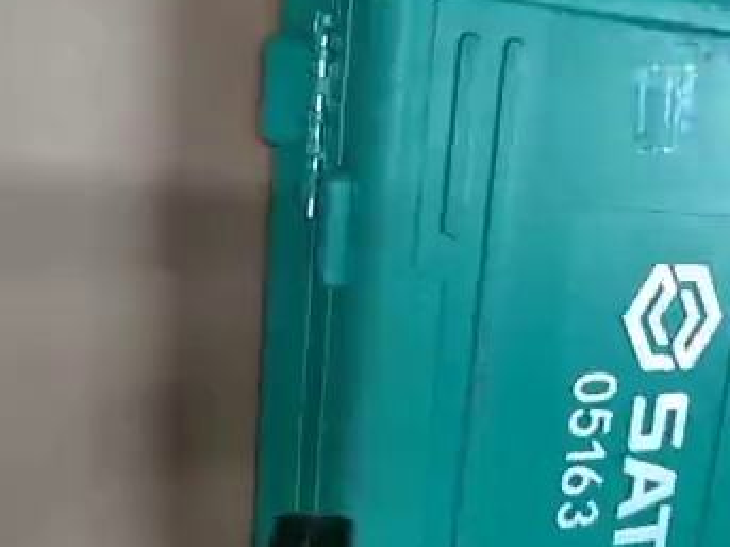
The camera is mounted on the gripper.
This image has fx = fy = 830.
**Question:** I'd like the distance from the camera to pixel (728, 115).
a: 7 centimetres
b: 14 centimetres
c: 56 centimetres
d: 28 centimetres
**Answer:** d

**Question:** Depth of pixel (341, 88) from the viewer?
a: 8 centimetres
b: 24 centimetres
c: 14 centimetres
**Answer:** b

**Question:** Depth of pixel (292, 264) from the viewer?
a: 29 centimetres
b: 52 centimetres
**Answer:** a

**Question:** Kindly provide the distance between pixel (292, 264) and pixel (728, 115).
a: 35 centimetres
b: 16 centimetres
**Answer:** b

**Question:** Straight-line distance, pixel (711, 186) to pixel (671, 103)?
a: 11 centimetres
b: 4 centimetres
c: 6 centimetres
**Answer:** b

